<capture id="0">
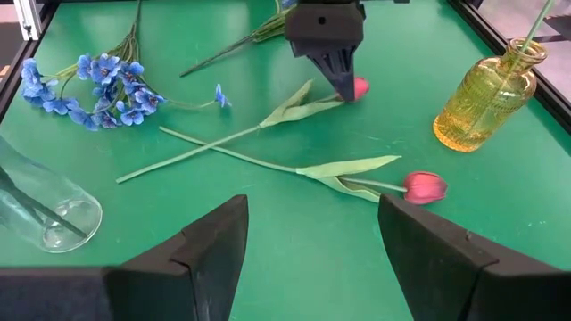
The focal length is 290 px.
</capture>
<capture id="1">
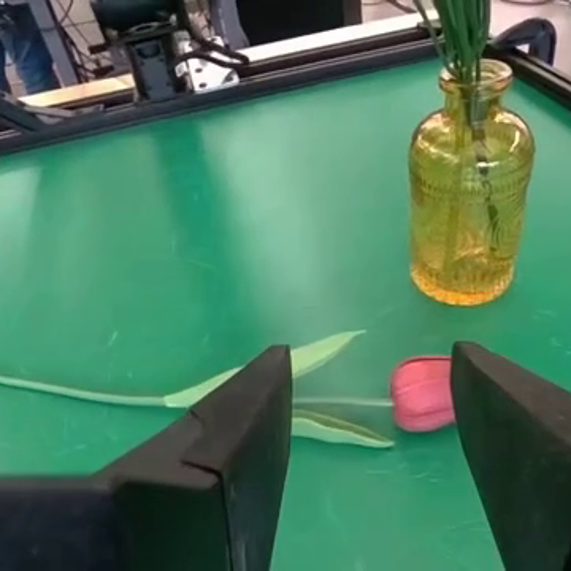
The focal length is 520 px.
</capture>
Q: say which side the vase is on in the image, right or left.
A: right
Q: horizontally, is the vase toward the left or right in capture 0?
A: left
